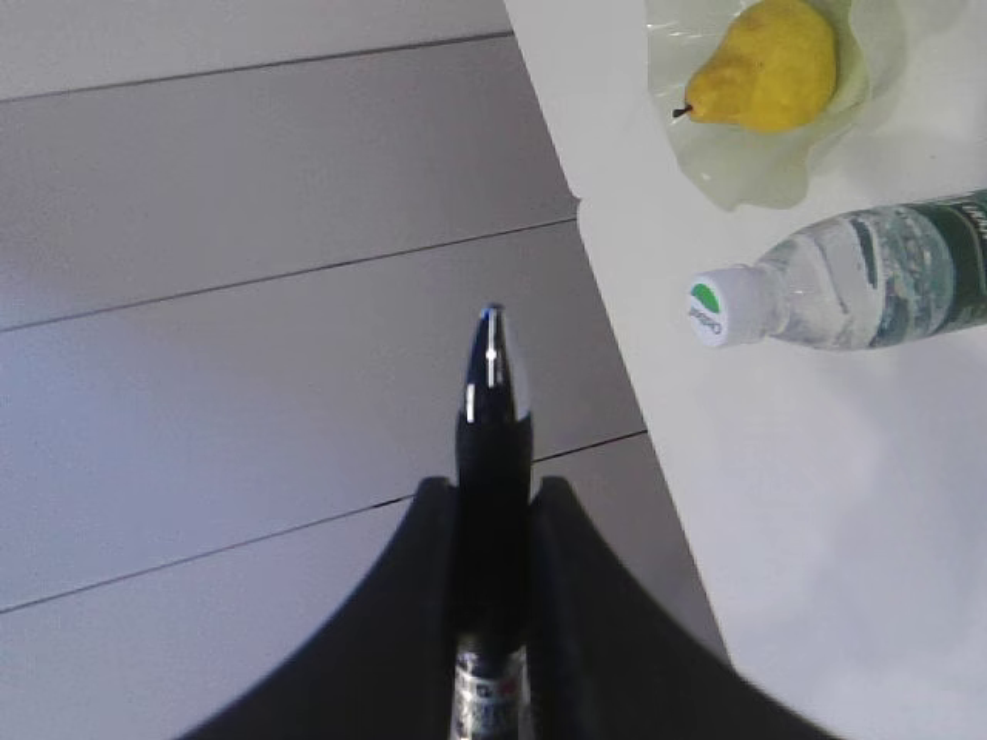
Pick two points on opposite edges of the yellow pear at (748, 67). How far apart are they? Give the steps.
Real size ≈ 7.6 cm
Opposite edges: (700, 67), (838, 67)
Apparent size = 838 − 700 = 138 px
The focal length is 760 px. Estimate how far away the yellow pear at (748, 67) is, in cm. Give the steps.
Distance = focal length × real size ÷ apparent size = 760 × 7.6 ÷ 138 = 41.9 cm
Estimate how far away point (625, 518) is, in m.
1.282
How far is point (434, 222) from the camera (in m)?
1.410
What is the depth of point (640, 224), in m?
0.748
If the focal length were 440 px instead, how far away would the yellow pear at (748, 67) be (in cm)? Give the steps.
Distance = focal length × real size ÷ apparent size = 440 × 7.6 ÷ 138 = 24.2 cm
